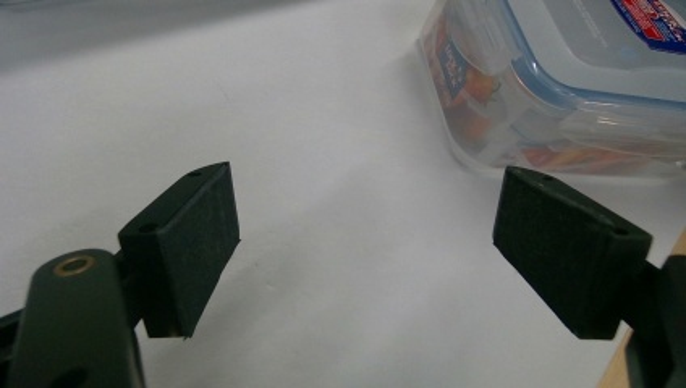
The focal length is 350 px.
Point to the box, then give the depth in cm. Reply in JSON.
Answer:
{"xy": [567, 73], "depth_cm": 13.9}

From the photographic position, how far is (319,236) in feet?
0.501

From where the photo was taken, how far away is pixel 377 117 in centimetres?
19.6

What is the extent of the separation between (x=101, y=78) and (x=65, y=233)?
0.076 m

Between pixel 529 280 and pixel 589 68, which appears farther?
pixel 589 68

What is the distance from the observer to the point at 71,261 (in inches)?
2.70

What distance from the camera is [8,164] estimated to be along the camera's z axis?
0.131 m

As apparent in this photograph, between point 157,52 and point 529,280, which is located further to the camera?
point 157,52

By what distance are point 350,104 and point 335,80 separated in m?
0.018

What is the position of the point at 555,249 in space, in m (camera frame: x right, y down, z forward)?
(0.052, 0.014, 0.085)

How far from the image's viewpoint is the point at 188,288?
77 millimetres

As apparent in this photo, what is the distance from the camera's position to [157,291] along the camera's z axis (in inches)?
2.82

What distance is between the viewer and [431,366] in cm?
14.0

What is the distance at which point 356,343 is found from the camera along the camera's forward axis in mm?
136

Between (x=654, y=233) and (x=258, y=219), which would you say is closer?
(x=258, y=219)

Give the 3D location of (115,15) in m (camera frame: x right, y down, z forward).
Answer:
(-0.116, -0.092, 0.178)

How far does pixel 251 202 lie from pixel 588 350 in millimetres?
171

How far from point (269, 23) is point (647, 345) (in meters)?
0.217
